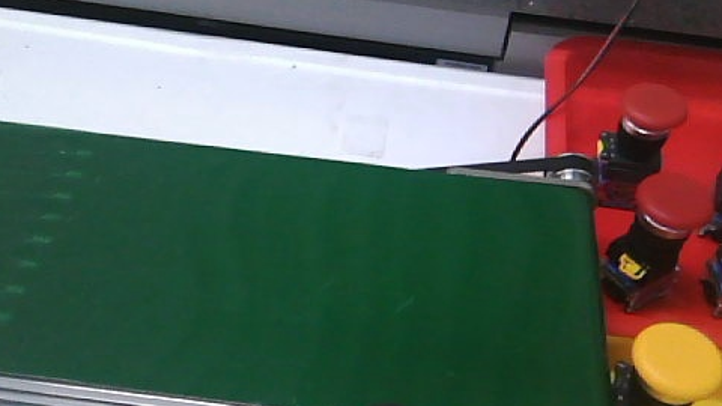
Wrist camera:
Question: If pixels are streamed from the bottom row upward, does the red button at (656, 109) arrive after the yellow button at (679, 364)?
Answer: Yes.

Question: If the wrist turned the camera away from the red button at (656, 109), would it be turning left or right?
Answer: Left.

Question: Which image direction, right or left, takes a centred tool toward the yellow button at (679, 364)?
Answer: Right.

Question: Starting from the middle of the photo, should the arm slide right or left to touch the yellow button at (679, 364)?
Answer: Right.

